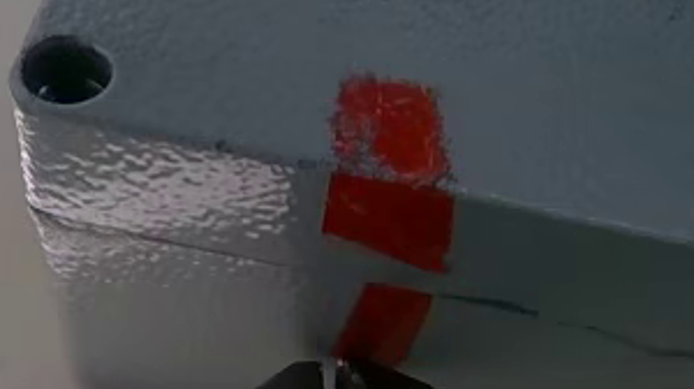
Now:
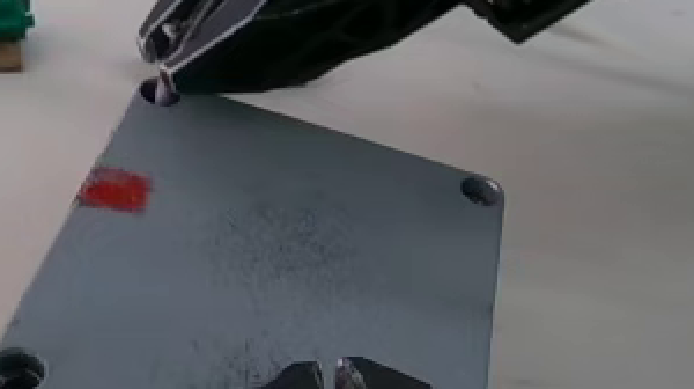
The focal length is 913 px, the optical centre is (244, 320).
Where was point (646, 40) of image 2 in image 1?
out of view
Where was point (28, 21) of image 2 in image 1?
out of view
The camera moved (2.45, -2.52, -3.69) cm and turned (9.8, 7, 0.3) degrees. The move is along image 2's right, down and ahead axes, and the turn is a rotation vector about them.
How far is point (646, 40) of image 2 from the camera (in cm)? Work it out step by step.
Match in image 1: out of view, so can't triangulate
Depth by eye ≈ 31.3 cm
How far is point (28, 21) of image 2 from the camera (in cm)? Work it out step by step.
Match in image 1: out of view, so can't triangulate
Depth by eye ≈ 24.9 cm
